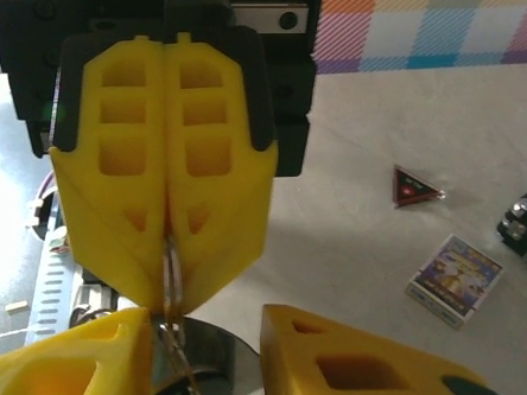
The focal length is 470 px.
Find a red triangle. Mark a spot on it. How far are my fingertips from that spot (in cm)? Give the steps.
Where the fingertips would meet: pixel (204, 332), depth ≈ 9.3 cm
Red triangle: pixel (410, 190), depth ≈ 56.4 cm
Forward = object depth - fingertip depth = 56.4 - 9.3 = 47.1 cm
Right of the fingertips ≈ 25.7 cm
Down from the fingertips ≈ 0.5 cm
Straight-line distance = sqrt(forward^2 + right^2 + down^2) = sqrt(47.1^2 + 25.7^2 + 0.5^2) = 53.7 cm
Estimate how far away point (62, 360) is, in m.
0.071
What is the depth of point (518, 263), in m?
0.496
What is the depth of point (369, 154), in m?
0.619
